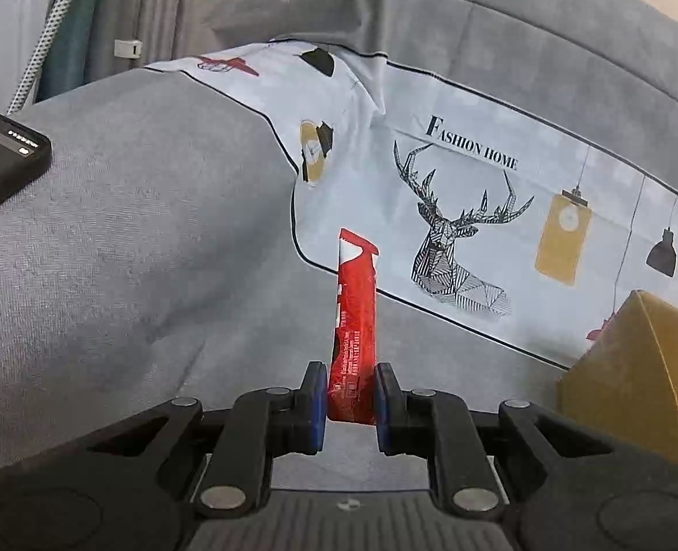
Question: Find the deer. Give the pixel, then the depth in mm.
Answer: <455, 230>, 506mm

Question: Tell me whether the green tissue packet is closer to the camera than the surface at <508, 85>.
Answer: I can't tell, because I don't see any green tissue packet.

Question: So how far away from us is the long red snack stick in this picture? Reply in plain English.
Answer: 167mm from the camera.

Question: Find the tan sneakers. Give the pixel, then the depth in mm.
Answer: I can't see the tan sneakers here.

